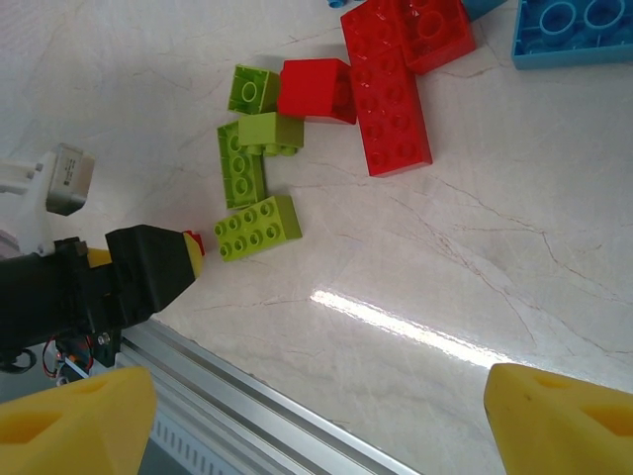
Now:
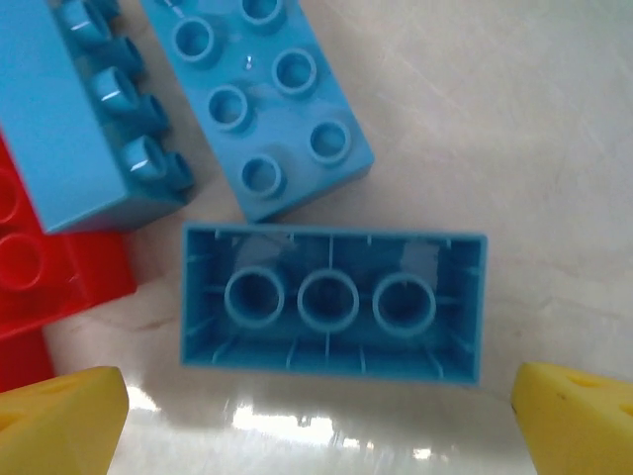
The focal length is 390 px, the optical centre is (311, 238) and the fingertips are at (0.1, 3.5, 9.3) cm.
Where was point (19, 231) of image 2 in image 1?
[430, 10]
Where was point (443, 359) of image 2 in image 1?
out of view
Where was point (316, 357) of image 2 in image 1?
[591, 45]
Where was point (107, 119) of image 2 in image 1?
out of view
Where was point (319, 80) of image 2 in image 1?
out of view
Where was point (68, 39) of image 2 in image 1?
out of view
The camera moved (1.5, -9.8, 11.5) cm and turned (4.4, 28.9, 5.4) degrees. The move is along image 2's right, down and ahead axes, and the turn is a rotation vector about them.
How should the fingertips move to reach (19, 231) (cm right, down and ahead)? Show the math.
In image 1: (430, 10)
Lens distortion: small
Corrected for the turn = (430, 10) rotated by (-4.4, -28.9, -5.4) degrees = (208, 50)
Parallax in x = 208 - 19 = 189 px
Pixels from centre = 208 - 311 = -103 px
Depth = (focal length * move right - pixels from centre * move ahead) / parallax = (390 * 1.5 - (-103) * 11.5) / 189 = (585 - (-1184.5)) / 189 = 1769.5 / 189 = 9.4 cm
Right of the camera = (x - centre x) * depth / focal length = (19 - 311) * 9.4 / 390 = -7.0 cm
Down from the camera = (y - centre y) * depth / focal length = (231 - 238) * 9.4 / 390 = -0.2 cm
Offset = (right, down, depth) - fingertips = (-7.0, -0.2, 9.4) - (0.1, 3.5, 9.3) = (-7.1, -3.7, 0.1) cm
Between the fingers? no
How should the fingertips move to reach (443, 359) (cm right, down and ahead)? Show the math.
In image 1: out of view, so can't triangulate
Estimated depth ≈ 8.9 cm
Right of the camera = (x - centre x) * depth / focal length = (443 - 311) * 8.9 / 390 = 3.0 cm
Down from the camera = (y - centre y) * depth / focal length = (359 - 238) * 8.9 / 390 = 2.8 cm
Offset = (right, down, depth) - fingertips = (3.0, 2.8, 8.9) - (0.1, 3.5, 9.3) = (2.9, -0.7, -0.4) cm
Between the fingers? maybe
